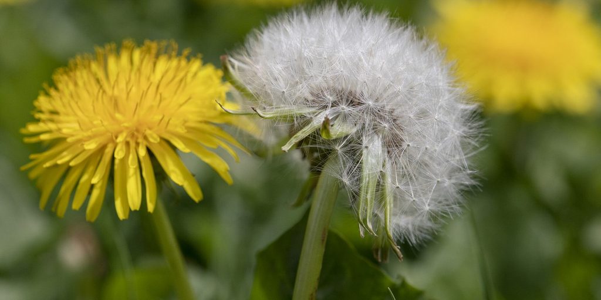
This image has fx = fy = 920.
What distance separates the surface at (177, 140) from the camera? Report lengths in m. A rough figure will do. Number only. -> 0.15
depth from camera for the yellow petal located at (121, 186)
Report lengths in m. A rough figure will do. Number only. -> 0.15
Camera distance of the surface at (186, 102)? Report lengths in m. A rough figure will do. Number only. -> 0.16
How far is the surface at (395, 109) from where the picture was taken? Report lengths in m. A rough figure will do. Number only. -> 0.15
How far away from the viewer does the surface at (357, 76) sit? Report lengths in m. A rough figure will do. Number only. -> 0.15
